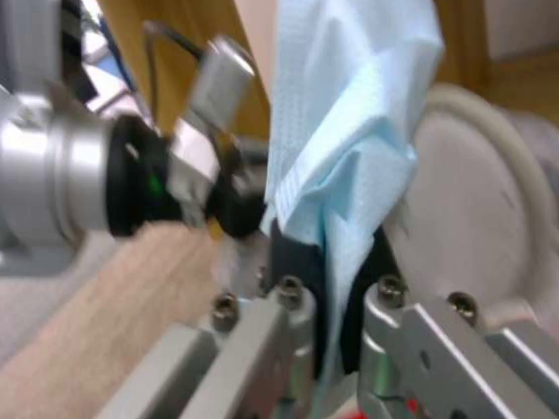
I'd like to know the distance between the surface at 312,227 and the surface at 179,207. Use cm.

about 12.5cm

I'd like to know the distance between the surface at 254,229 and the surface at 185,182. Use cm.

about 4.9cm

I'd like to know the distance between the surface at 295,131 and the surface at 236,84. Use cm.

about 10.2cm

the depth at the surface at 295,131 in cm?

about 11.8cm

